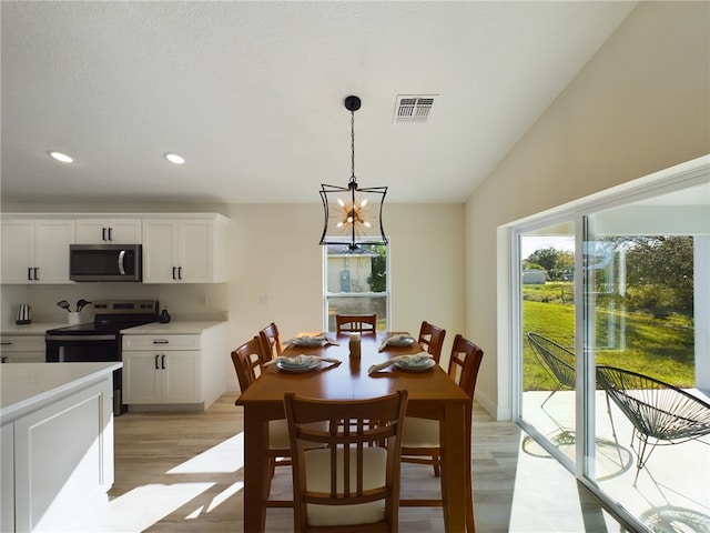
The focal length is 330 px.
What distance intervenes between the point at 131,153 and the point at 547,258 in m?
3.79

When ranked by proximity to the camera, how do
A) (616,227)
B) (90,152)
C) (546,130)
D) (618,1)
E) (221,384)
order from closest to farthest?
(618,1)
(616,227)
(546,130)
(90,152)
(221,384)

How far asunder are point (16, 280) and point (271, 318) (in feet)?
9.08

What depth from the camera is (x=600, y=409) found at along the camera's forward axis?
84.0 inches

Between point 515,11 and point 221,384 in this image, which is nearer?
point 515,11

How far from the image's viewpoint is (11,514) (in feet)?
4.77

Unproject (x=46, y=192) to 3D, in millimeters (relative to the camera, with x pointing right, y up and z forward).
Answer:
(-3523, 841, 3719)

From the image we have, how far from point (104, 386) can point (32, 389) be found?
1.53 feet

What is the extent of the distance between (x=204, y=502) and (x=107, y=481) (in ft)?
1.98

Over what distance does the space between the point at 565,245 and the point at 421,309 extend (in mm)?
1881

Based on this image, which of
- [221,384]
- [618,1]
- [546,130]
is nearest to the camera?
[618,1]

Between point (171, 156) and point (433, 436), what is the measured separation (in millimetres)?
3134

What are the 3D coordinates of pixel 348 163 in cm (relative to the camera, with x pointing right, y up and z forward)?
(-6, 100, 318)

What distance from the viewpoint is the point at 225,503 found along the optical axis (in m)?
2.08

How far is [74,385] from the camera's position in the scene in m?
1.69

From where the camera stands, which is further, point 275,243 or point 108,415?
point 275,243

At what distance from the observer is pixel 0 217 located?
3.59 m

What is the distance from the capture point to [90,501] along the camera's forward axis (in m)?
1.90

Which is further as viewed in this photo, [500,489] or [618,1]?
[500,489]

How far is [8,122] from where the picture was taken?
2.57m

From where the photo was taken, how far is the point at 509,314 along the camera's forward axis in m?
3.24

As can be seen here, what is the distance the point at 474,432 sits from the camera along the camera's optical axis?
9.73 ft

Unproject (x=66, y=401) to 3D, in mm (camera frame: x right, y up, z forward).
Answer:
(-1522, -710, 1718)
